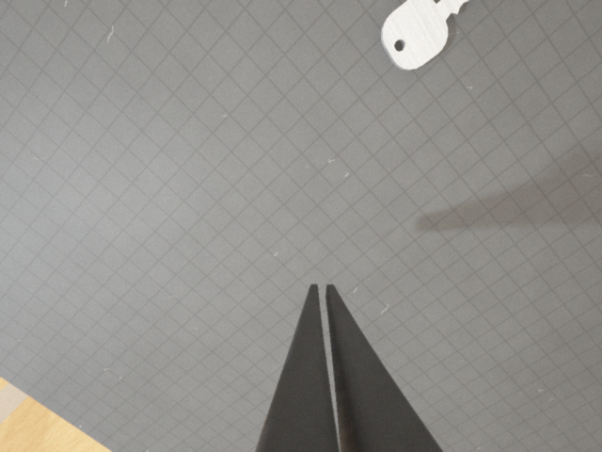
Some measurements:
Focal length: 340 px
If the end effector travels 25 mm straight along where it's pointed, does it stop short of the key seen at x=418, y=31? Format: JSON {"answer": true}
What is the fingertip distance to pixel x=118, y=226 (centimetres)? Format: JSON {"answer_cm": 10}
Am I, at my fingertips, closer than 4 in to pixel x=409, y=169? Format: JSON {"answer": true}
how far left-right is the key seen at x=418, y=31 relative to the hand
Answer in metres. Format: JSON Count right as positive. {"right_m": 0.03}
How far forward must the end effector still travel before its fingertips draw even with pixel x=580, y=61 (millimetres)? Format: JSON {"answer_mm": 38}
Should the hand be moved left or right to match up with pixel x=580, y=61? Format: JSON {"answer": "right"}
